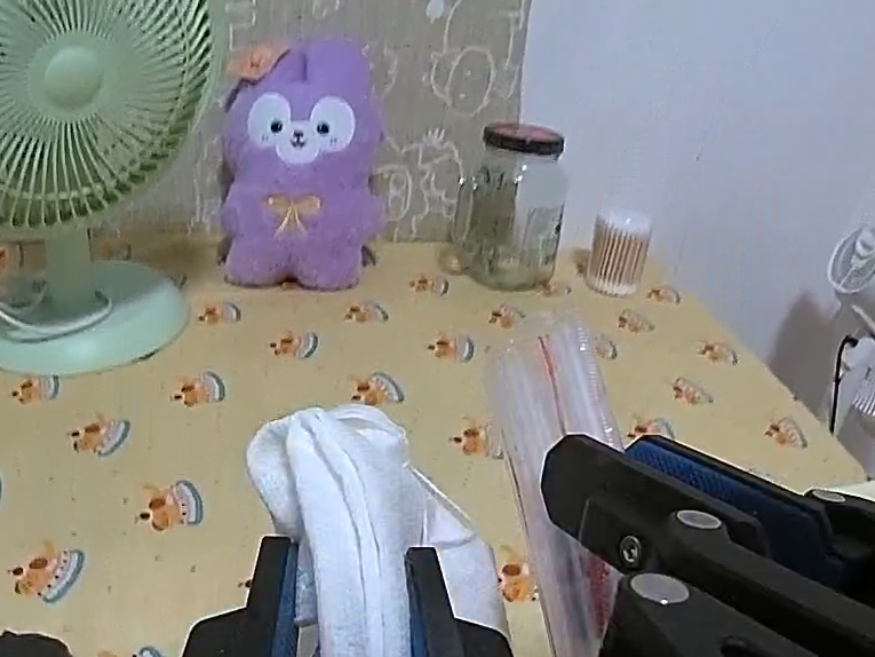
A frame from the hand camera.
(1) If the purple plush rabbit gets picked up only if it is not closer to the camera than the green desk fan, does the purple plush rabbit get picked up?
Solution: yes
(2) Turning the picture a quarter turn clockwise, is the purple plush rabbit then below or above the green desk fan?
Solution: below
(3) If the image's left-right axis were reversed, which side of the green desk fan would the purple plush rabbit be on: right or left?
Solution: left
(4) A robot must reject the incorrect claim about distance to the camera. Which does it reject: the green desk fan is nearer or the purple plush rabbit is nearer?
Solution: the purple plush rabbit is nearer
